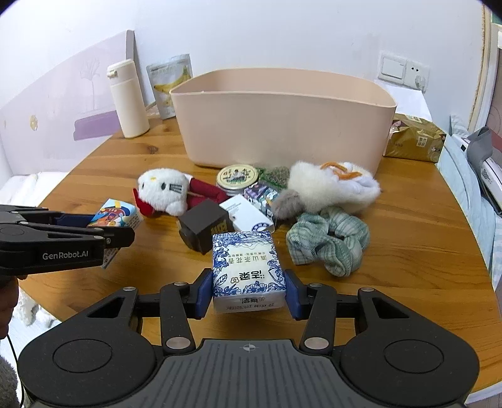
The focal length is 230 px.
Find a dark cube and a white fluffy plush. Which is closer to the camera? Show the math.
Dark cube: at (206, 220), depth ≈ 21.4 cm
White fluffy plush: at (319, 189), depth ≈ 19.0 cm
Depths: 19.0 < 21.4
Answer: white fluffy plush
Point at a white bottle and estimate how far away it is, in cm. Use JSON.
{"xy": [124, 83], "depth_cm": 36.9}
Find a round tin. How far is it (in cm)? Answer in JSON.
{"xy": [234, 177], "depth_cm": 28.0}
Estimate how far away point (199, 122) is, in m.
0.270
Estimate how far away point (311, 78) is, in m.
0.356
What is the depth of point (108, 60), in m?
0.564
